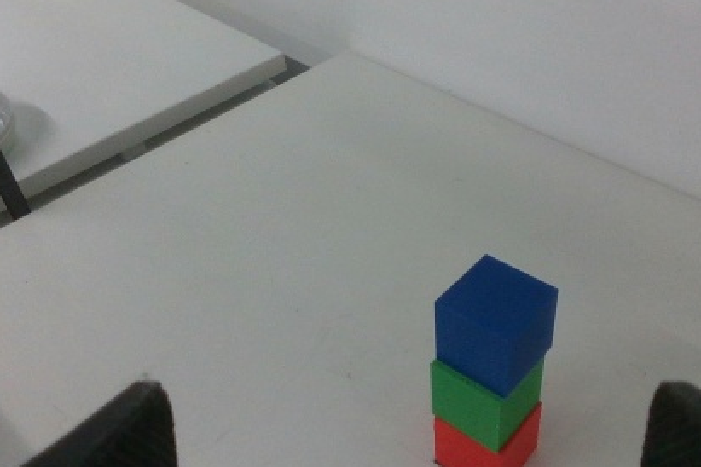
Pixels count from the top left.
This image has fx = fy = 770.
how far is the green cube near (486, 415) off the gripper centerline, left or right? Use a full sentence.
The lateral move that lines the hand up with the green cube near (486, 415) is 2.6 in right.

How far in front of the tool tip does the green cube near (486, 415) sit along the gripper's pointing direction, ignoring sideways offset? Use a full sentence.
The forward distance from the fingertips along the gripper's axis to the green cube near (486, 415) is 11.4 in.

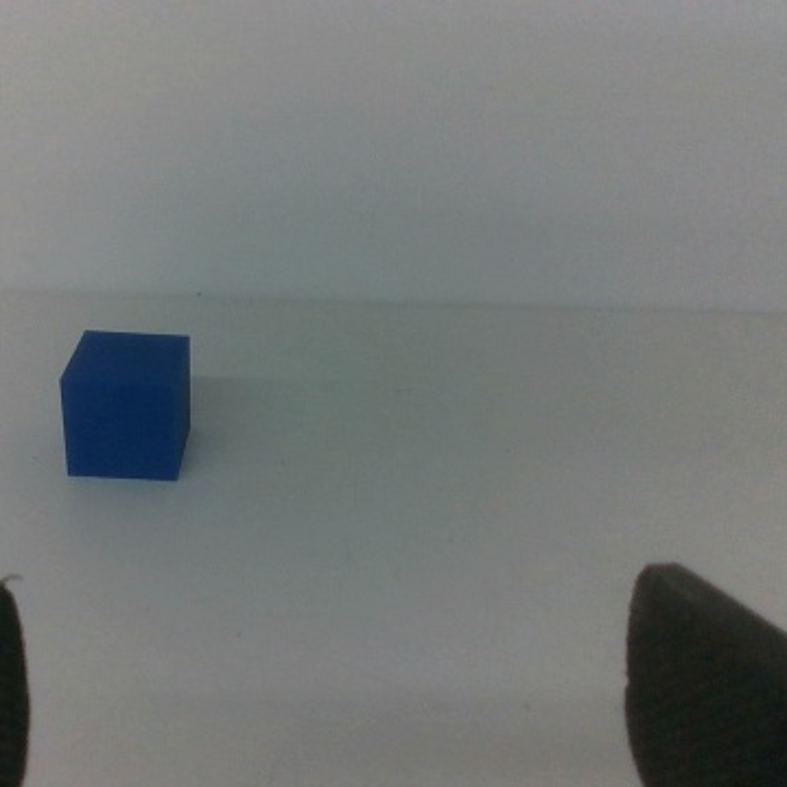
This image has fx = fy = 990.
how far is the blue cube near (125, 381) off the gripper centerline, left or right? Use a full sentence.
The lateral move that lines the hand up with the blue cube near (125, 381) is 3.0 in left.

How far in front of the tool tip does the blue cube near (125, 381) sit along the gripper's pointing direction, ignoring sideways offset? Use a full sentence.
The forward distance from the fingertips along the gripper's axis to the blue cube near (125, 381) is 12.0 in.

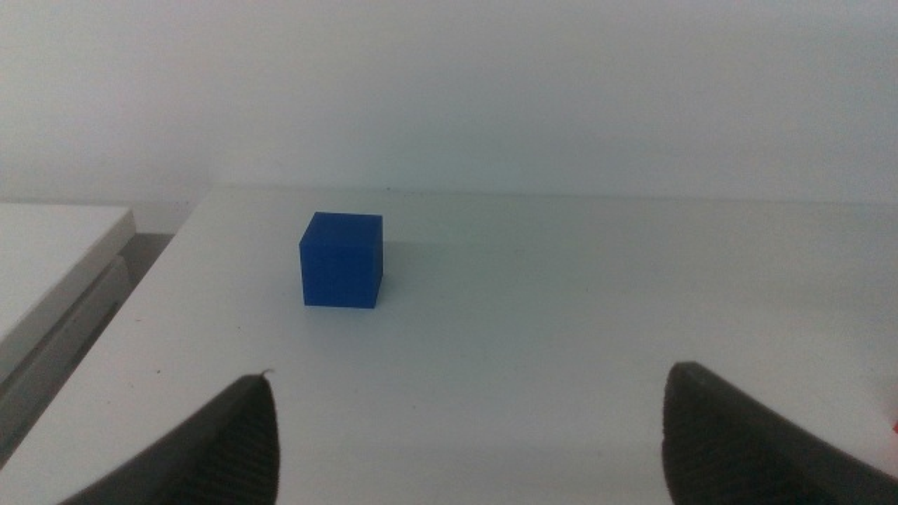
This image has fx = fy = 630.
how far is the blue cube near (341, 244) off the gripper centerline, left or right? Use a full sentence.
The lateral move that lines the hand up with the blue cube near (341, 244) is 3.0 in left.

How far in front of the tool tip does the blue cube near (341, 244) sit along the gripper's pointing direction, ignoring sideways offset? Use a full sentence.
The forward distance from the fingertips along the gripper's axis to the blue cube near (341, 244) is 12.0 in.

